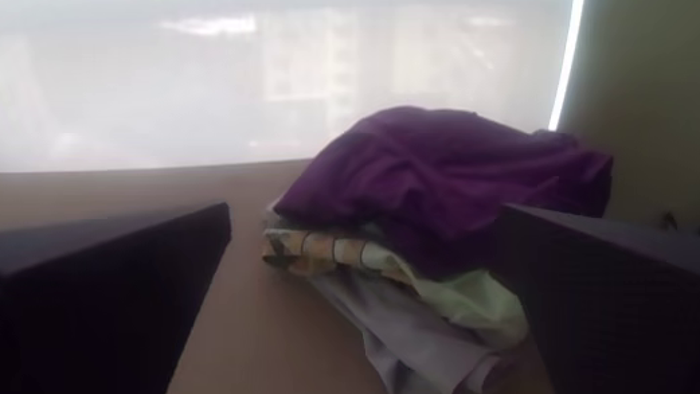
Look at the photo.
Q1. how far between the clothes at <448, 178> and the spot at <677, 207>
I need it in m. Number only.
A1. 1.250

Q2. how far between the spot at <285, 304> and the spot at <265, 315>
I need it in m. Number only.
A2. 0.022

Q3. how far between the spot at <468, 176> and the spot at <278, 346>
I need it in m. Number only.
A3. 0.215

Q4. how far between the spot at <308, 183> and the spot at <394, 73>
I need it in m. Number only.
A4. 0.411

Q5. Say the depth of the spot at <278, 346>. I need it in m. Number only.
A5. 0.388

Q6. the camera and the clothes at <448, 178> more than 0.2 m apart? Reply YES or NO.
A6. YES

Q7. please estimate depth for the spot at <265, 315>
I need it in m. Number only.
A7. 0.414

